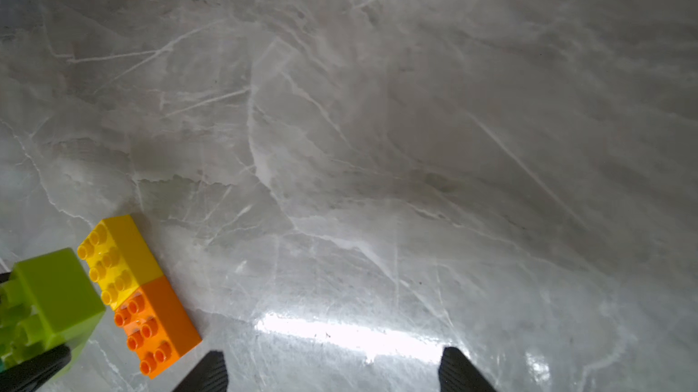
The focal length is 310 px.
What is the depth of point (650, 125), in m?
0.11
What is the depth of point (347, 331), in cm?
16.5
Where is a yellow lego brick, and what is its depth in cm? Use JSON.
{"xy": [113, 251], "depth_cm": 19.3}
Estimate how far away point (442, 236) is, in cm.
14.3
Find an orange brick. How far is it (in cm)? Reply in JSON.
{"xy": [153, 319], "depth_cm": 18.6}
